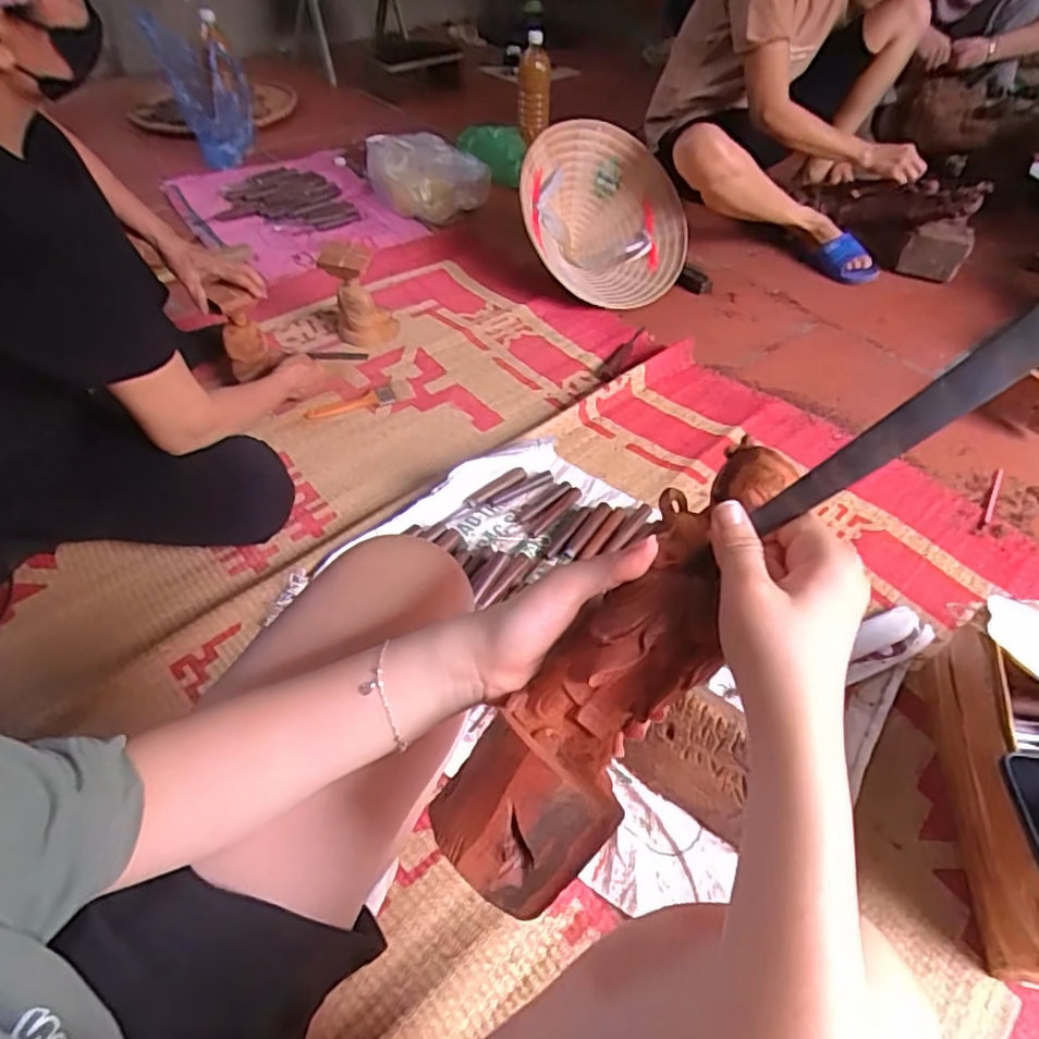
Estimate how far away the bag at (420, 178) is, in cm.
149.1
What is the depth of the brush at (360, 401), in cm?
110.3
